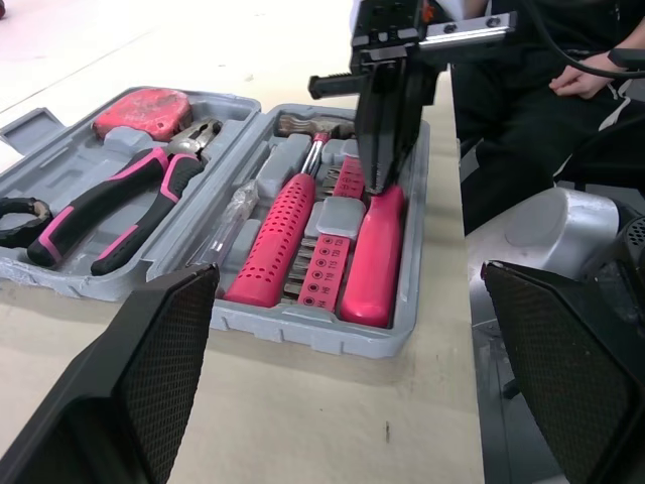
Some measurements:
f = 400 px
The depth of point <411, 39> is 7.4 inches.
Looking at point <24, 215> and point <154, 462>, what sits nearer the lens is point <154, 462>.
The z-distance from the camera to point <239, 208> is 8.7 inches.
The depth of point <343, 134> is 11.5 inches.
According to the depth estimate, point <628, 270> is 9.0 inches from the camera.
